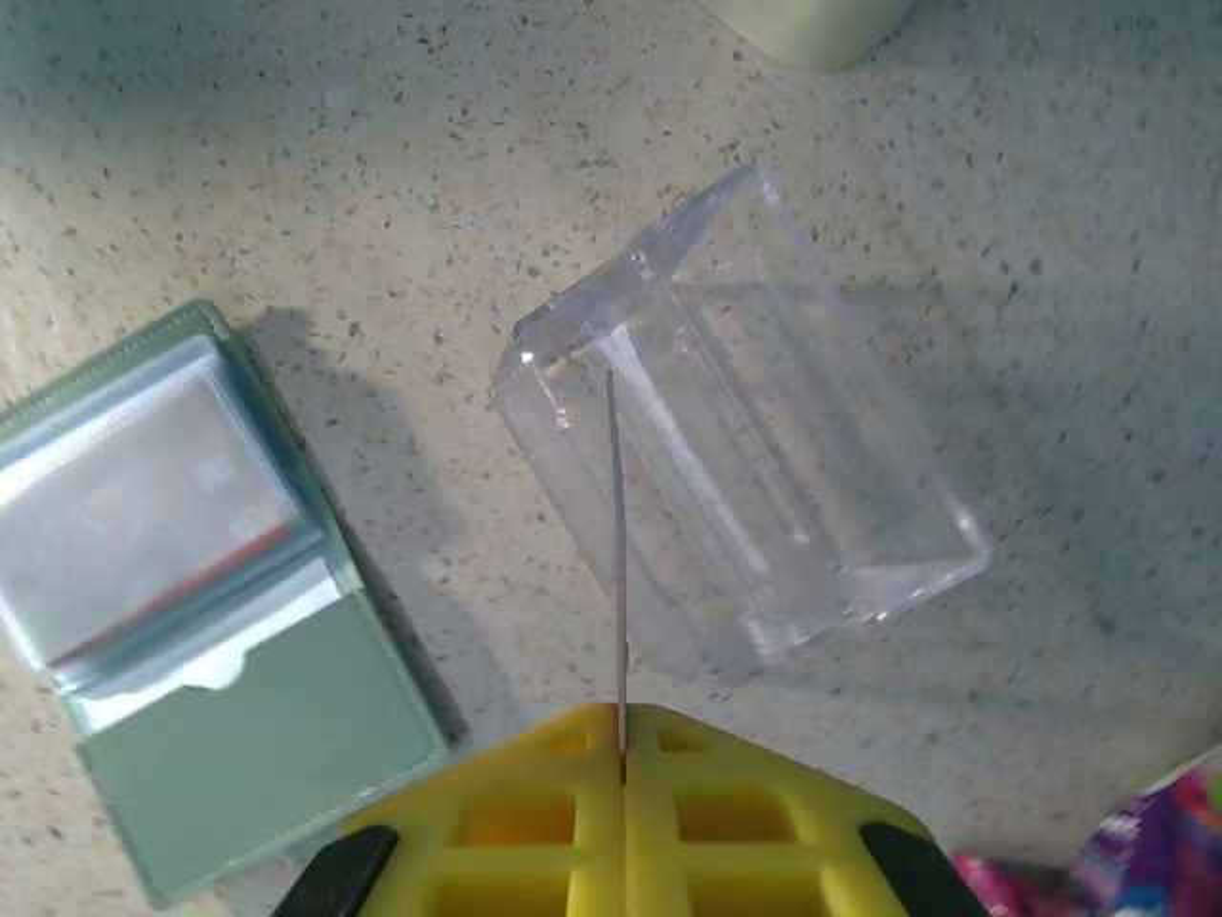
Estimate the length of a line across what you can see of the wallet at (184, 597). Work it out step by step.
Actual size ≈ 15.8 cm
Edges: (66, 375), (310, 835)
Apparent size = √((310 - 66)² + (835 - 375)²) = 521 px
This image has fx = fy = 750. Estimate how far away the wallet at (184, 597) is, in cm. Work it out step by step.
Depth = focal length × actual size / apparent size = 750 × 15.8 / 521 = 22.7 cm
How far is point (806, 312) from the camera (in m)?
0.222
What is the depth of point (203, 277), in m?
0.232
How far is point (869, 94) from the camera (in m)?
0.223
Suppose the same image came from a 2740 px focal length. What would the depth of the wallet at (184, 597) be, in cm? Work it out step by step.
Depth = focal length × actual size / apparent size = 2740 × 15.8 / 521 = 83.1 cm
